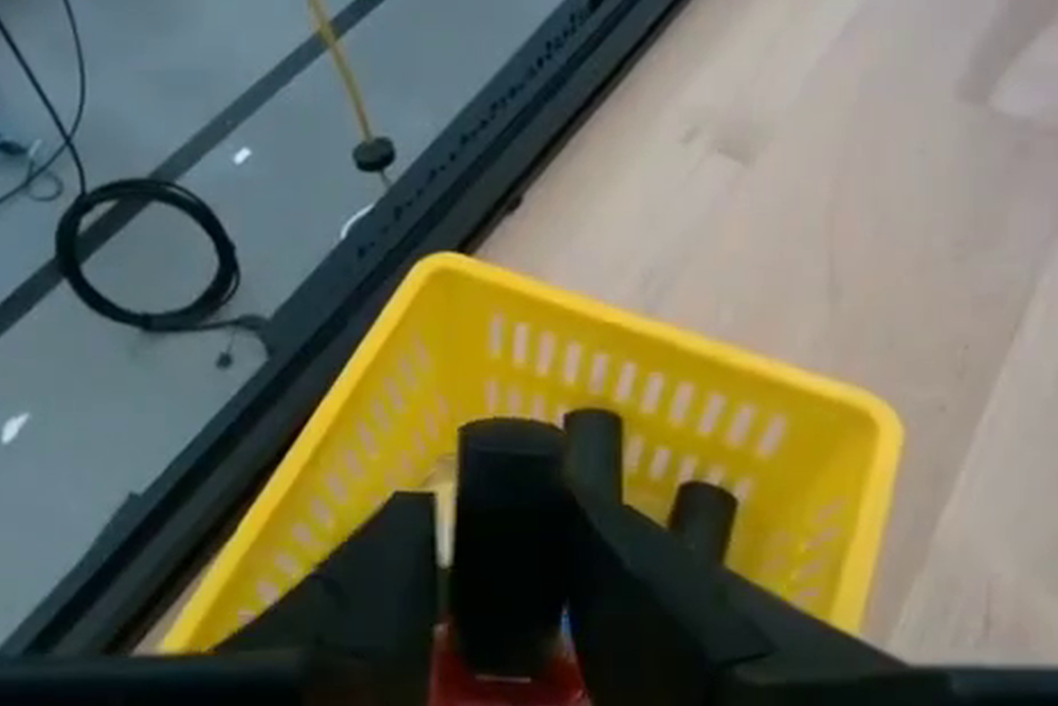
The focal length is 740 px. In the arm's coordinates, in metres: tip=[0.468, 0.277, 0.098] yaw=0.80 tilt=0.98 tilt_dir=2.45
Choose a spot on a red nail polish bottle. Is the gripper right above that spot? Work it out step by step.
Red nail polish bottle: at (506, 640)
Going straight down, the gripper lands at: (495, 504)
Gap right in the picture ≈ 0.000 m
Gap up in the picture ≈ -0.021 m
Picture right, in the arm's axes = (cos(yaw), sin(yaw)) = (cos(0.80), sin(0.80)) = (0.697, 0.717)
Picture up, in the arm's axes = (-sin(yaw), cos(yaw)) = (-0.717, 0.697)
Move = gap right · picture right + gap up · picture up = 0.000 · (0.697, 0.717) + (-0.021) · (-0.717, 0.697) = (0.015, -0.015) m
New position = tip + move = (0.468, 0.277) + (0.015, -0.015) = (0.483, 0.262) m
Distance to move = √(0.015² + (-0.015)²) = 0.021 m
Lined up (within 0.02 m)? 0.021 ≥ 0.02, so no
